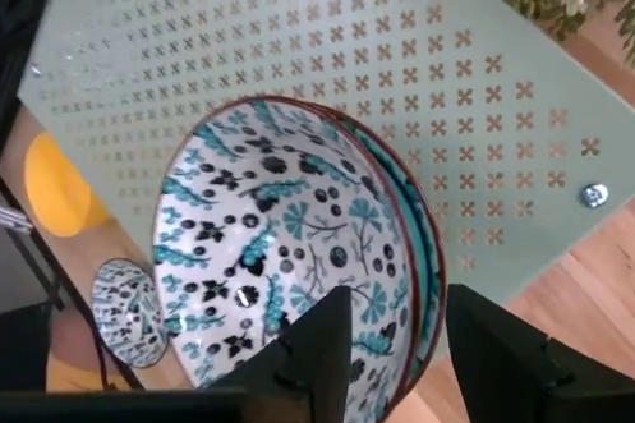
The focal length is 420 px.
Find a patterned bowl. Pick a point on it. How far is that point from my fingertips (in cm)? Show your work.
Where the fingertips would meet: at (406, 302), depth ≈ 10.9 cm
Patterned bowl: at (128, 312), depth ≈ 47.6 cm
Ahead = object depth - fingertip depth = 47.6 - 10.9 = 36.7 cm
Right of the fingertips ≈ -28.4 cm
Down from the fingertips ≈ 7.5 cm
Straight-line distance = √(ahead² + right² + down²) = √(36.7² + (-28.4)² + 7.5²) = 47.0 cm
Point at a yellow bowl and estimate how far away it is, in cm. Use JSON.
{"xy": [68, 208], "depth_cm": 51.3}
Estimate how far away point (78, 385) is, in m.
0.59
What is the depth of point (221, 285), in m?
0.18
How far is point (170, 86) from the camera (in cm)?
23.2
